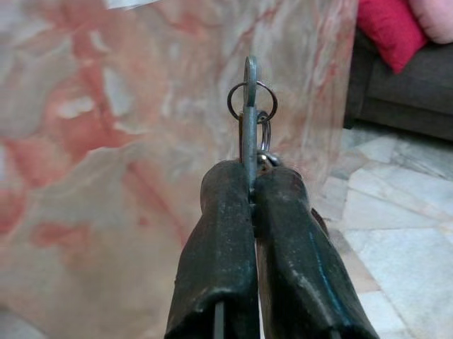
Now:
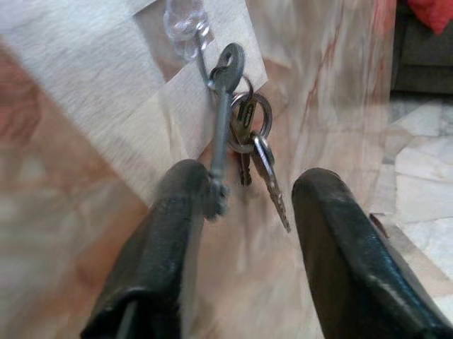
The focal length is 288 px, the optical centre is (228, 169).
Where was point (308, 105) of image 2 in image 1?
[242, 40]
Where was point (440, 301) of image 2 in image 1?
[364, 296]
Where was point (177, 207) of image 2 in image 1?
on the gripper
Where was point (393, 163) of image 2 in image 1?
[347, 179]
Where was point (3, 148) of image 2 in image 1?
out of view
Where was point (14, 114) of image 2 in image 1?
out of view
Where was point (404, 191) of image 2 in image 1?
[351, 203]
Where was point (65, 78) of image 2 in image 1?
out of view
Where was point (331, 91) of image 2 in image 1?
[268, 48]
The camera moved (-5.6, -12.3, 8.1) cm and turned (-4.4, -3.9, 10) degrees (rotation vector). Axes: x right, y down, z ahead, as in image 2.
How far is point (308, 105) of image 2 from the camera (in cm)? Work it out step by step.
Same point in image 1: (242, 40)
Lens distortion: small
With the camera's turn undone = (242, 40) rotated by (4.4, 3.9, -10) degrees = (237, 10)
Disparity in y = 10 - 105 = -95 px
Pixels from centre = 10 - 169 = -159 px
Depth = (focal length * move down - pixels from centre * move ahead) / disparity = (288 * (-12.3) - (-159) * 8.1) / (-95) = (-3542.4 - (-1287.9)) / (-95) = -2254.5 / (-95) = 23.7 cm
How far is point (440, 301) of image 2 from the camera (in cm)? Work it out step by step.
Same point in image 1: (364, 296)
Lens distortion: small
With the camera's turn undone = (364, 296) rotated by (4.4, 3.9, -10) degrees = (403, 248)
Disparity in y = 248 - 301 = -53 px
Pixels from centre = 248 - 169 = 79 px
Depth = (focal length * move down - pixels from centre * move ahead) / disparity = (288 * (-12.3) - 79 * 8.1) / (-53) = (-3542.4 - 639.9) / (-53) = -4182.3 / (-53) = 78.9 cm
